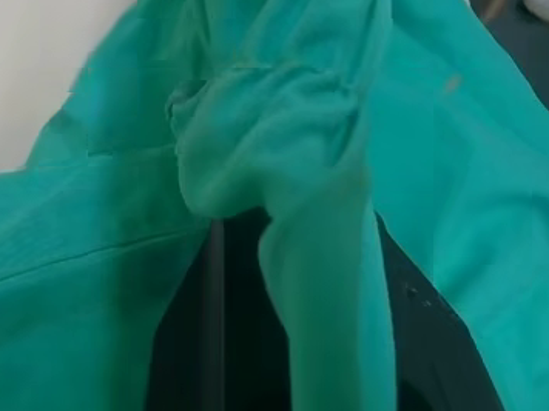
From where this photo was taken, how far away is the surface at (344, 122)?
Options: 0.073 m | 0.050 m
0.073 m
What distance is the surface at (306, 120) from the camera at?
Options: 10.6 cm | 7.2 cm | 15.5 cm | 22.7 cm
7.2 cm
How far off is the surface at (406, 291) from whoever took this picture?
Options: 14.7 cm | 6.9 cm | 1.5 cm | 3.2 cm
6.9 cm
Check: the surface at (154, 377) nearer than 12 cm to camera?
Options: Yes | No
Yes
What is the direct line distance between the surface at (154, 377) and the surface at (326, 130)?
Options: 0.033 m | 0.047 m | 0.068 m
0.033 m
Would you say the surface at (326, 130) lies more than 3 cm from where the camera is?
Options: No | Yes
Yes
